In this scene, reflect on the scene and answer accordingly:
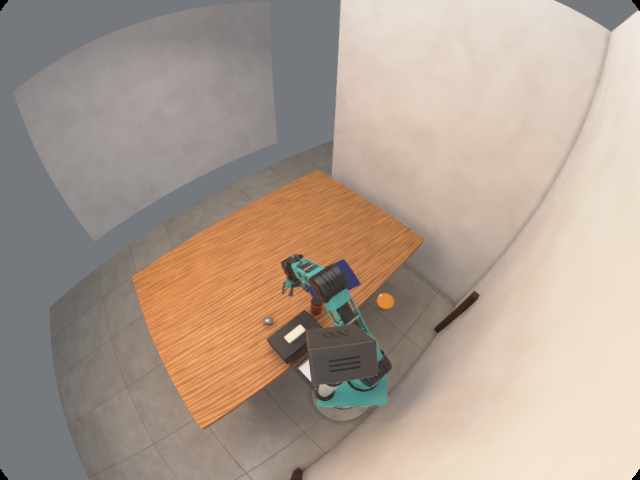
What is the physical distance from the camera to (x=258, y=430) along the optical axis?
136.4 cm

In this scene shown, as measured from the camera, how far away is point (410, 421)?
75.7 cm

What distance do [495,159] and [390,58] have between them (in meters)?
1.031

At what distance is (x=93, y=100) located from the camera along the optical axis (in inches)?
61.13

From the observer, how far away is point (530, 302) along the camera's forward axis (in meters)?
0.573

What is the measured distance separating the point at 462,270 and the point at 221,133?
147.28 inches

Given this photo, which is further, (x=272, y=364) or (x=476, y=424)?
(x=272, y=364)

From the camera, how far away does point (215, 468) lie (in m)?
1.092

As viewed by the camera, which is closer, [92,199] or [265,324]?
[265,324]

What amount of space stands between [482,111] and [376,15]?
103.4 cm

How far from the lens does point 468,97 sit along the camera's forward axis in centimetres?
110.9

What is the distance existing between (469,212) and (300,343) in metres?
1.512

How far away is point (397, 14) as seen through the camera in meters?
1.044

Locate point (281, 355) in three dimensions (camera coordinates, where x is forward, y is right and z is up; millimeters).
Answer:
(1040, -185, -556)

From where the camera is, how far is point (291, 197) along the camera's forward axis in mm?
1949

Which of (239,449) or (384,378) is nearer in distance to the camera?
(384,378)

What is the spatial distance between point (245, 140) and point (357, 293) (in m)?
3.409

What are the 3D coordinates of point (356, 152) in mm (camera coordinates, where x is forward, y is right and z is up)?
(2150, 350, 839)

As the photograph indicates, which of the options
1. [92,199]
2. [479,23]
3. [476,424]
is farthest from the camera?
[92,199]

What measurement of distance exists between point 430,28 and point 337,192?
1513 millimetres

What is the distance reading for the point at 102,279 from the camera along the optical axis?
6.947 ft

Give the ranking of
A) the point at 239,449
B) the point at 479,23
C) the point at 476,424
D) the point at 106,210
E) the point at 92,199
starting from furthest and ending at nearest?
the point at 106,210, the point at 92,199, the point at 239,449, the point at 479,23, the point at 476,424

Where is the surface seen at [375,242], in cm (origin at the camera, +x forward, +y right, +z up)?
(164.6, 39.3, -1.8)
